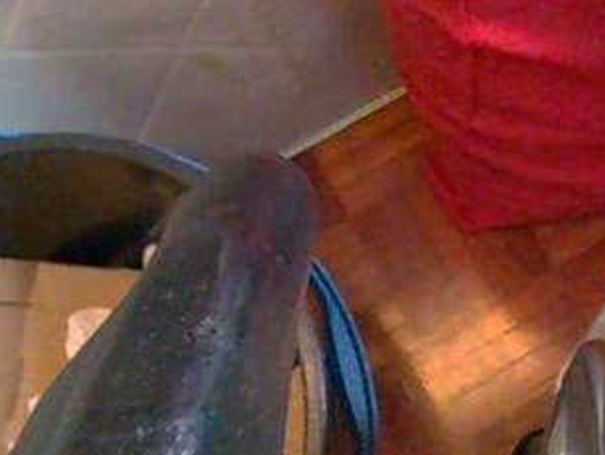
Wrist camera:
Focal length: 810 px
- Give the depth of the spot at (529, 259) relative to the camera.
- 62.1 cm.
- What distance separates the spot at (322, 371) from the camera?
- 36.9 cm.
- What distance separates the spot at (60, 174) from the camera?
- 44.4 cm.
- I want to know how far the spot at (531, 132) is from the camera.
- 47.0 cm.
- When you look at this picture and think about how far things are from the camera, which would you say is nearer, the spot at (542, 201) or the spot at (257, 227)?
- The spot at (257, 227).
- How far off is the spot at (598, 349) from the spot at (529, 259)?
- 32.2 cm.
